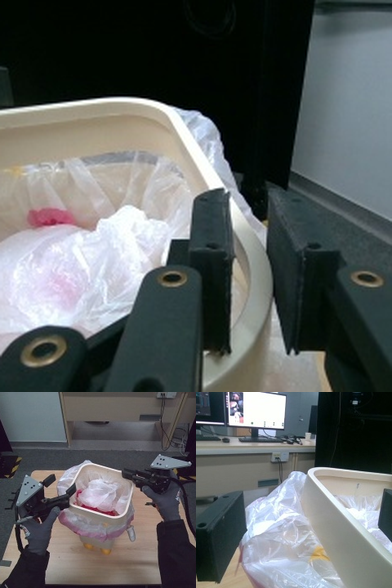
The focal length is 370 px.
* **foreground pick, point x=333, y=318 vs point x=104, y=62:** Point x=333, y=318.
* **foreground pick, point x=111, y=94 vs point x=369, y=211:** Point x=111, y=94.
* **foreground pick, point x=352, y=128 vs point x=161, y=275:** Point x=161, y=275.
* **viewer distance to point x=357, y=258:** 144 centimetres.
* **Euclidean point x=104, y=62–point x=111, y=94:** 12 centimetres.
